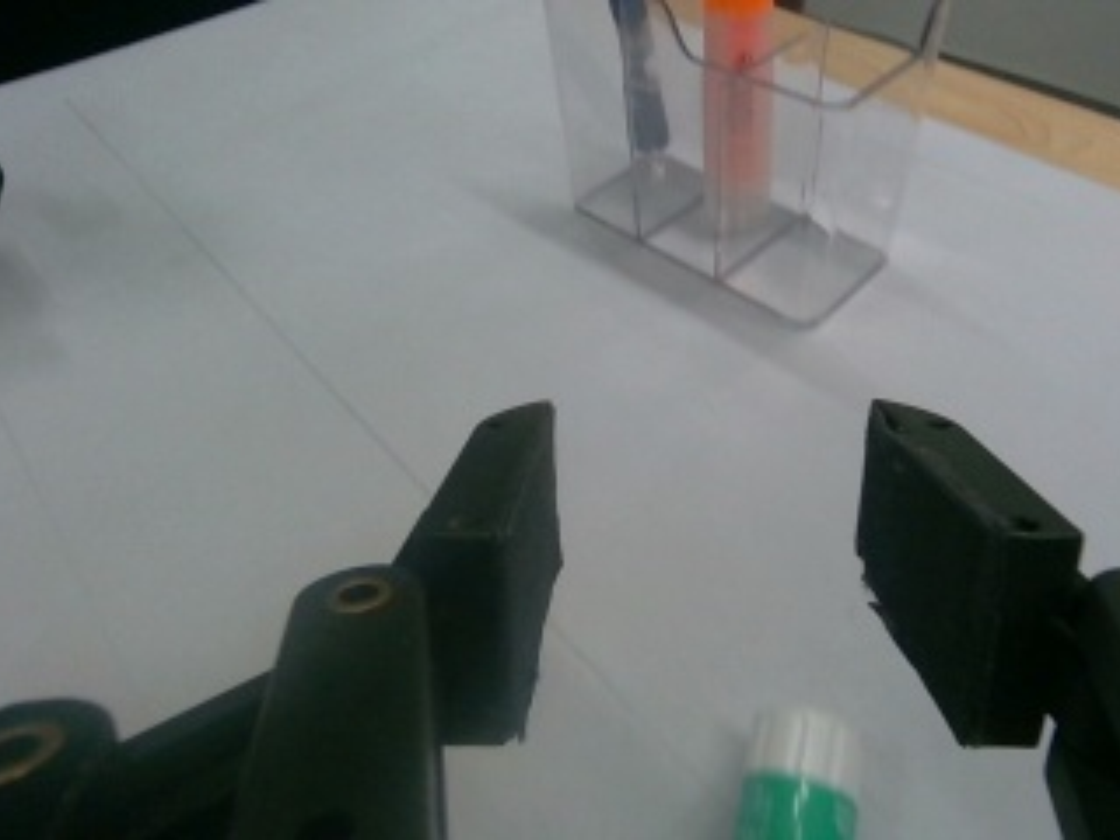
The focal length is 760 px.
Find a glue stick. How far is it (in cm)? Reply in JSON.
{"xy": [799, 782], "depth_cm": 15.3}
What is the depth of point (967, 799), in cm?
17.2
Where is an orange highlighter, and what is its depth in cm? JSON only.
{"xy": [733, 148], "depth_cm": 24.3}
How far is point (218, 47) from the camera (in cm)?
46.1
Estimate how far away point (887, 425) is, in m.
0.094
